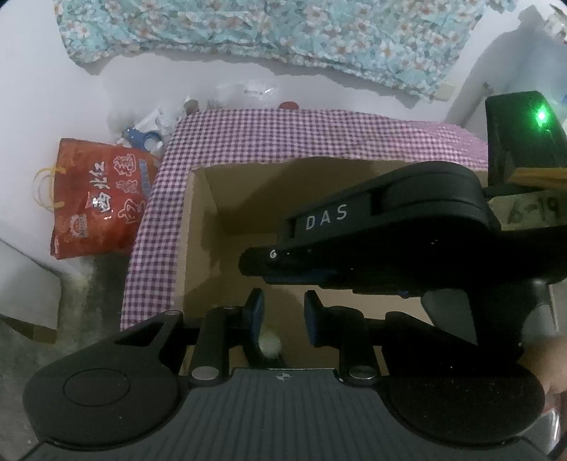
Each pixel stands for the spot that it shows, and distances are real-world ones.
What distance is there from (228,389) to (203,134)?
343mm

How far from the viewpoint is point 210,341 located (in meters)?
0.078

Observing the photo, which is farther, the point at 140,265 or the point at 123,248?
the point at 123,248

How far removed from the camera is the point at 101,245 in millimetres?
509

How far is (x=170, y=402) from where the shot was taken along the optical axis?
0.047 meters

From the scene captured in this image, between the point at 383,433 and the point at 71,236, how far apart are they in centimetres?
62.4

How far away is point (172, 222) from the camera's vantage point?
0.270 m

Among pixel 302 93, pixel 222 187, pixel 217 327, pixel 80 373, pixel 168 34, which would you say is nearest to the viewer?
pixel 80 373

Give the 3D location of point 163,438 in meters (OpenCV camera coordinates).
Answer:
(-0.024, 0.040, 0.036)

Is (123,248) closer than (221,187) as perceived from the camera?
No

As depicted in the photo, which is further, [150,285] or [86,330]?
[86,330]

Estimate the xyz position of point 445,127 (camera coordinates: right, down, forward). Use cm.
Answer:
(29.8, -20.5, 39.7)

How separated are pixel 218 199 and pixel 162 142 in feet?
2.137

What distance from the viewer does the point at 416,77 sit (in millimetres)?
611

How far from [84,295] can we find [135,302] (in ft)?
2.202

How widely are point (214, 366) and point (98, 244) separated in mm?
602

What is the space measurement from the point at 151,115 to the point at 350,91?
26.54 inches

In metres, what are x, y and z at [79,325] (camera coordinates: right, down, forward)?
(-0.662, 0.283, 0.618)

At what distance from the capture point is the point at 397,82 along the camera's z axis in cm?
65.5

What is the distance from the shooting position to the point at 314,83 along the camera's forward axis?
777mm

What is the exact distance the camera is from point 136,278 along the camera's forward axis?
0.241 m

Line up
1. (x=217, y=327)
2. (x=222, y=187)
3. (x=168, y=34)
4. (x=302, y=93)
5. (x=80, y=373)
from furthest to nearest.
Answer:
(x=302, y=93) > (x=168, y=34) > (x=222, y=187) > (x=217, y=327) > (x=80, y=373)

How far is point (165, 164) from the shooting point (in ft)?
0.995
